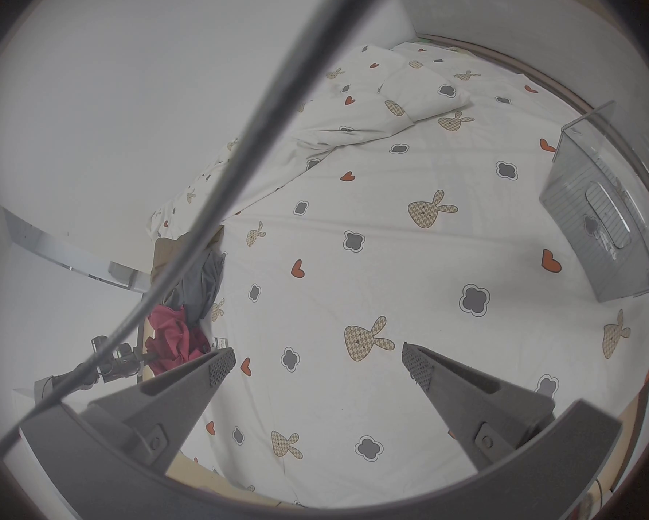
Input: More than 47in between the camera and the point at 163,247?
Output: No.
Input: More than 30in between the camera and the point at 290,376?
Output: No.
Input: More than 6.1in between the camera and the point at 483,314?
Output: Yes.
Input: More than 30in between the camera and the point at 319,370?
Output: No.
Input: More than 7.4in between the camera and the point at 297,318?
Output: Yes.
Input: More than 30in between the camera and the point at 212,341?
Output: No.
